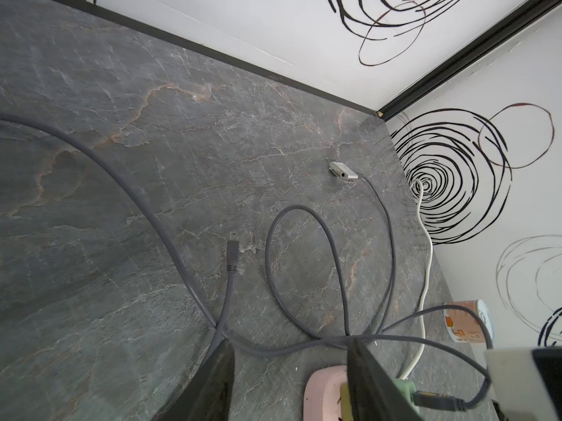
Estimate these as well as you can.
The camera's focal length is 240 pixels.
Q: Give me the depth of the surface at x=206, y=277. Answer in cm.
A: 20.8 cm
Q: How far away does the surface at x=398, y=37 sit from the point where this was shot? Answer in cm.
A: 41.8 cm
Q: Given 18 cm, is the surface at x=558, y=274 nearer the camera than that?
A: no
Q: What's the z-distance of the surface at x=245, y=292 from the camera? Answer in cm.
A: 22.5 cm
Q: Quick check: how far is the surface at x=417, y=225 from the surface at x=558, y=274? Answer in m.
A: 0.266 m
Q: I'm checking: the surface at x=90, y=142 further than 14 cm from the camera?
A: yes
